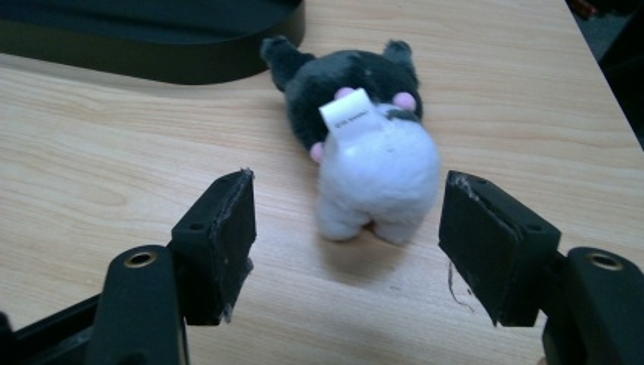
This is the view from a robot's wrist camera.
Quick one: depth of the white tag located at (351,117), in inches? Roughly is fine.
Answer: I'd estimate 5 in.
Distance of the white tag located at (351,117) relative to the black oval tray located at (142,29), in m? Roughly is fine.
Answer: Close to 0.23 m.
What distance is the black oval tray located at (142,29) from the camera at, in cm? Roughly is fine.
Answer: About 26 cm from the camera.
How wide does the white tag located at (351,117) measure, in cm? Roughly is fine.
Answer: That'd be about 2 cm.
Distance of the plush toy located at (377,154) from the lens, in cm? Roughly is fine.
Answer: About 12 cm from the camera.
